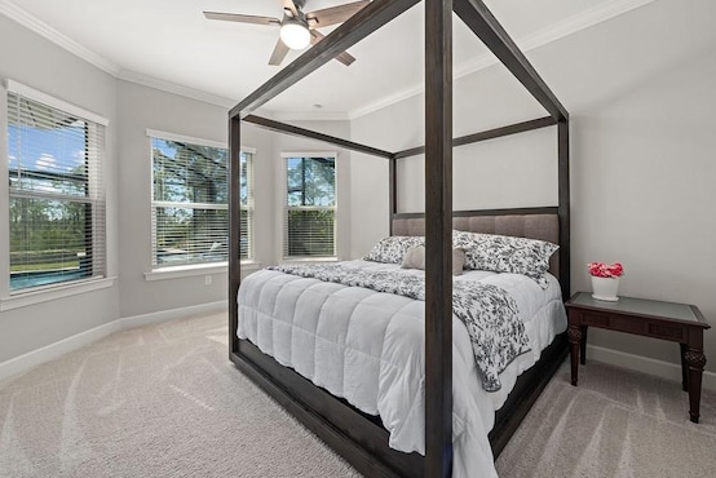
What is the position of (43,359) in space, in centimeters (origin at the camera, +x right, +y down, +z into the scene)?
(-261, 100, 282)

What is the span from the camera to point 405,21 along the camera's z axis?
2.58 m

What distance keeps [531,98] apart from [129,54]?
3.93m

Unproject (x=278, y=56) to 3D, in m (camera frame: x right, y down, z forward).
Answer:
(-0.65, -1.52, 2.61)

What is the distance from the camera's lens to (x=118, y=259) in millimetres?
3628

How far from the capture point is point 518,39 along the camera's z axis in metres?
2.75

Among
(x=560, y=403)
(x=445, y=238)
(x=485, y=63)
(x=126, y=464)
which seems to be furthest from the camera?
(x=485, y=63)

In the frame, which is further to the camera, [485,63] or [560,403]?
[485,63]

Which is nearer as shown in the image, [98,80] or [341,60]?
[341,60]

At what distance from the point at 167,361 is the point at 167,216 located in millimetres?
1925

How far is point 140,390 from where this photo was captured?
2.27m

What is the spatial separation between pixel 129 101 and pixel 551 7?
13.9 feet

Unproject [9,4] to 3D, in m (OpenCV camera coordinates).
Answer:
(-2.63, -1.79, 2.47)

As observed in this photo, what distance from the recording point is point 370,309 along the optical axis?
146 cm

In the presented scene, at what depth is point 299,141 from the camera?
4690 mm

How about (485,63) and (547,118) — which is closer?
(547,118)

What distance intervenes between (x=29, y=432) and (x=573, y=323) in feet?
10.7

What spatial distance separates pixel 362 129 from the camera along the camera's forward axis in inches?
180

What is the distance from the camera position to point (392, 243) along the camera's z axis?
3294mm

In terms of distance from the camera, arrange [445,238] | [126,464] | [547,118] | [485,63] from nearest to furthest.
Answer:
[445,238] < [126,464] < [547,118] < [485,63]

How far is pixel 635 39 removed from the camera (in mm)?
2242

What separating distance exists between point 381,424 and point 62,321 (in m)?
3.19

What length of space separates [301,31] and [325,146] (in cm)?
255
